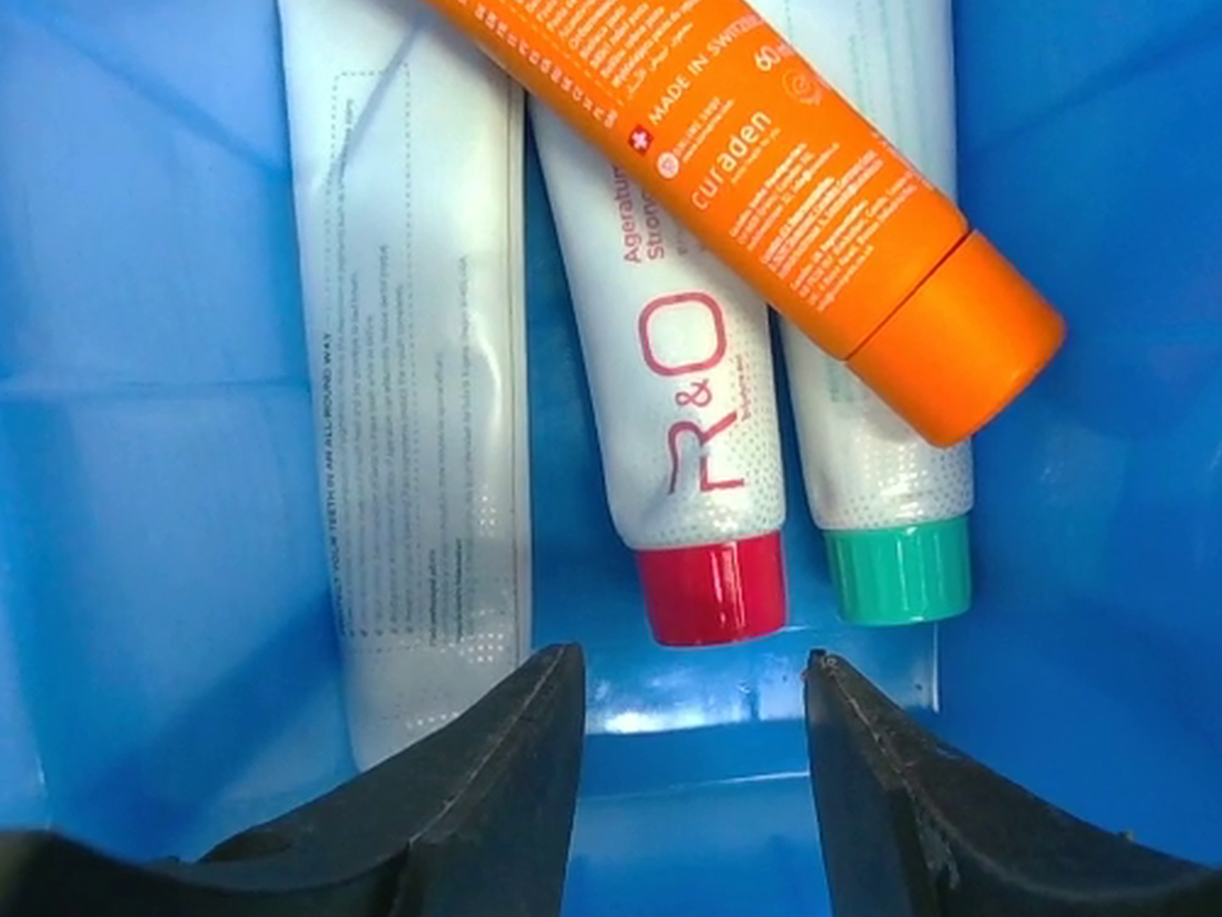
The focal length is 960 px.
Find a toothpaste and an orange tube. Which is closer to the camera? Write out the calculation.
Toothpaste: at (676, 330), depth ≈ 16.6 cm
Orange tube: at (654, 59), depth ≈ 14.0 cm
Depths: 14.0 < 16.6
Closer: orange tube
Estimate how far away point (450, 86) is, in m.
0.163
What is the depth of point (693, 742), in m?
0.209
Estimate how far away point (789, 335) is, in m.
0.178
